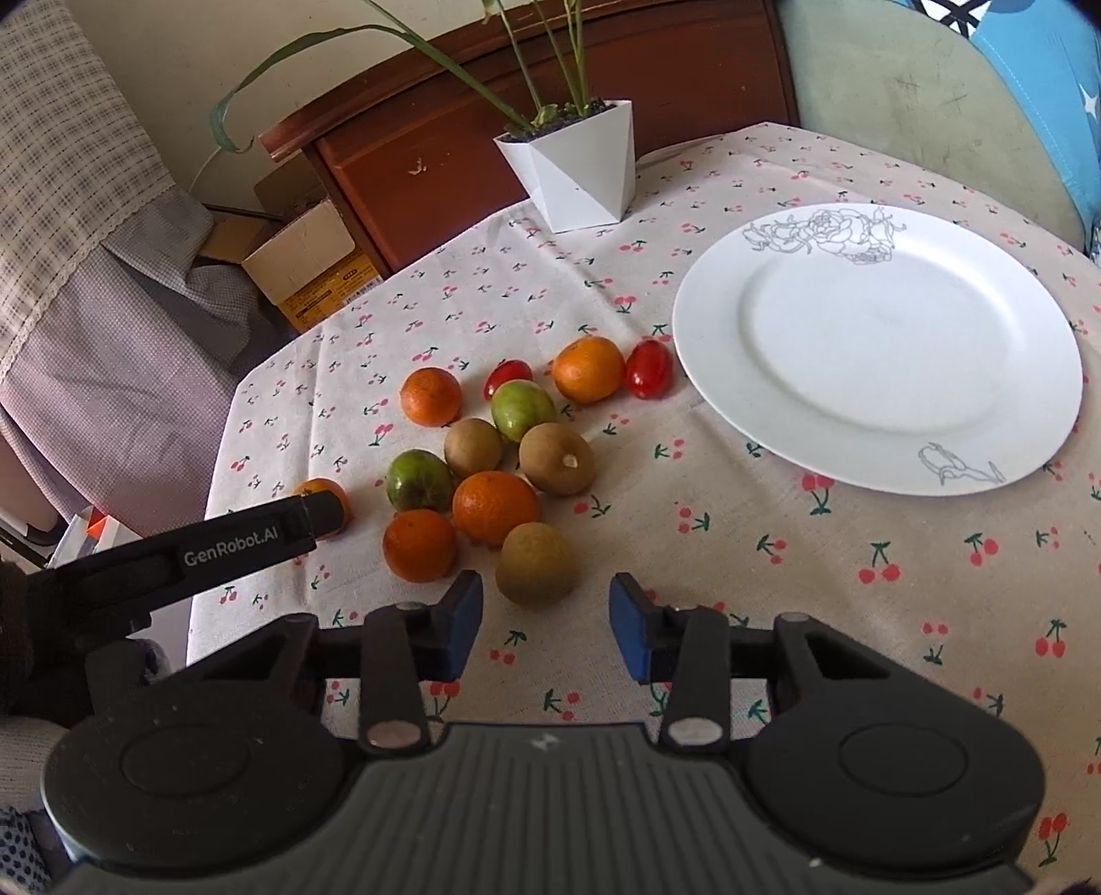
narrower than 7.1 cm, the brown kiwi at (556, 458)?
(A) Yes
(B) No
A

